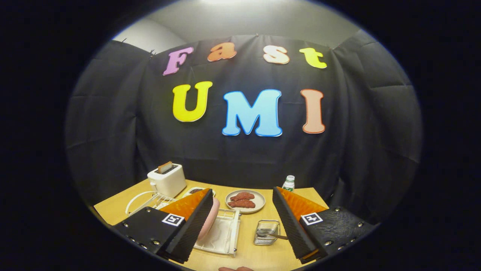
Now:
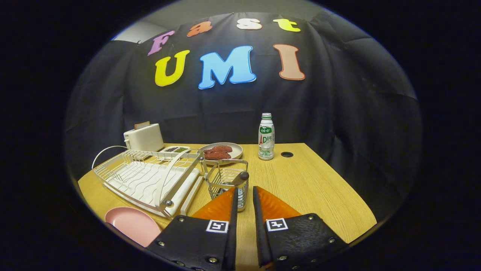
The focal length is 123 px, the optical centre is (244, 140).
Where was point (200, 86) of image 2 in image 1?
[224, 132]
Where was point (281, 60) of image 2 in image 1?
[306, 111]
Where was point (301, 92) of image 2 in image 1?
[319, 144]
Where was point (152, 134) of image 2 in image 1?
[177, 177]
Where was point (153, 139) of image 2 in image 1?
[178, 181]
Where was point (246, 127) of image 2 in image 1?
[266, 177]
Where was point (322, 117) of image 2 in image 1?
[332, 164]
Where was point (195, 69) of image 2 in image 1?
[219, 109]
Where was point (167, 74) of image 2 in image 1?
[187, 108]
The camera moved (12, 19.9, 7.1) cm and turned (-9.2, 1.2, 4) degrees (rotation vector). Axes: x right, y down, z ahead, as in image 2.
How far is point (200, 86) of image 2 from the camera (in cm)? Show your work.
In image 1: (224, 132)
Lens distortion: too large to triangulate
Depth by eye ≈ 62.8 cm
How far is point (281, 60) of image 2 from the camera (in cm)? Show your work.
In image 1: (306, 111)
Lens distortion: too large to triangulate
Depth by eye ≈ 54.1 cm
